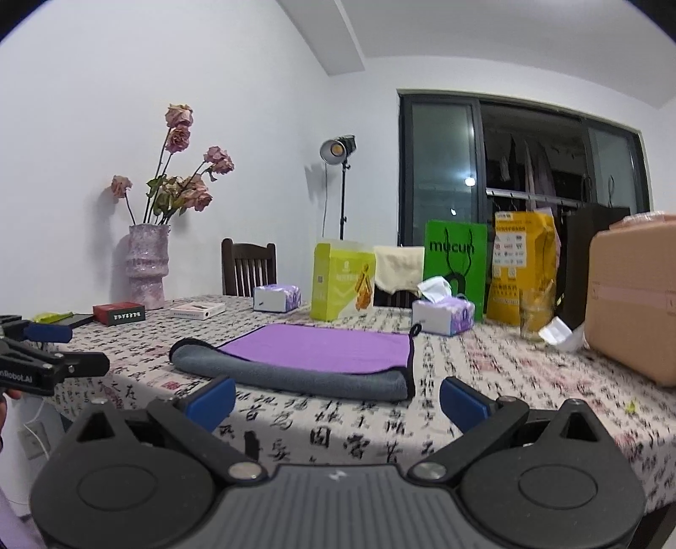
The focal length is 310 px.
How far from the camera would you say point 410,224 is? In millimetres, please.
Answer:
2330 millimetres.
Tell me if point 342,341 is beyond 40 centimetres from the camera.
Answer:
Yes.
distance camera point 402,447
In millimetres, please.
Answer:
231 millimetres.
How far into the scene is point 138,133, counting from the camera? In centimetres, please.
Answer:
73.1 centimetres.
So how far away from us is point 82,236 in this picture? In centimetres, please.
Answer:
61.5 centimetres.
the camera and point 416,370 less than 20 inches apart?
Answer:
Yes.
